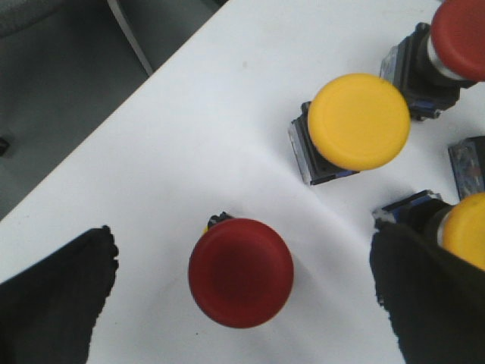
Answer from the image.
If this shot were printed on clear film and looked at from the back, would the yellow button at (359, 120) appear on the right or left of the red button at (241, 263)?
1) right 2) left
2) left
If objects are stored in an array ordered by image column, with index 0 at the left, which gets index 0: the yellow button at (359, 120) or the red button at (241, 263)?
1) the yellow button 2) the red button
2) the red button
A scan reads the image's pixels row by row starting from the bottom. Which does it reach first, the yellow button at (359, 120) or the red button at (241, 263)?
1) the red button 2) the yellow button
1) the red button
